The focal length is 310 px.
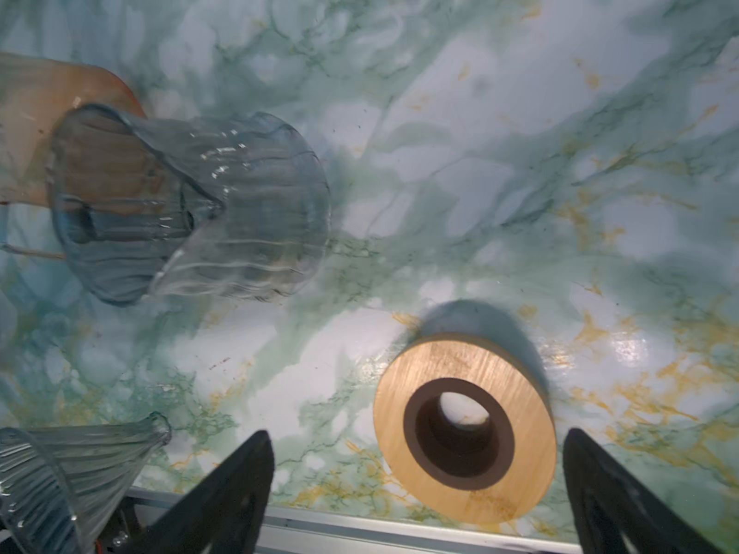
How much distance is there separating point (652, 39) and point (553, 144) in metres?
0.05

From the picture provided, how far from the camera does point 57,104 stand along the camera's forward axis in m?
0.24

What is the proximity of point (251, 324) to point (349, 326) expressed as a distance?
8.8 centimetres

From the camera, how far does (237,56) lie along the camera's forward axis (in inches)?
8.62

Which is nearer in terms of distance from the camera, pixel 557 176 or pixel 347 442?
pixel 557 176

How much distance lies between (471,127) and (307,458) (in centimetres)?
24.9

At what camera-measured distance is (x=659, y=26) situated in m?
0.11

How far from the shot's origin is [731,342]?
11.7cm

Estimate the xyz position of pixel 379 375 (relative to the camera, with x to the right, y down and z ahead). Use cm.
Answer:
(0.9, 6.2, 20.9)

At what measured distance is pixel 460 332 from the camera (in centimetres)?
17.1

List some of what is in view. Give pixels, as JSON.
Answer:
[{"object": "ribbed glass dripper", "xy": [69, 474]}, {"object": "glass carafe", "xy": [198, 206]}, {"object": "wooden ring", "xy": [515, 384]}]

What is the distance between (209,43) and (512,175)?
0.22 metres

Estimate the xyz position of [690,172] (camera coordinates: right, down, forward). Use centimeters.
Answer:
(14.2, -4.3, 11.5)

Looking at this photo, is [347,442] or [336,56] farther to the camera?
[347,442]

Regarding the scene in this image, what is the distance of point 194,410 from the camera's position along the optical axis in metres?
0.31

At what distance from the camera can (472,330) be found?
173mm

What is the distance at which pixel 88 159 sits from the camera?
157mm

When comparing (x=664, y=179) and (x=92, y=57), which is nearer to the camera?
(x=664, y=179)
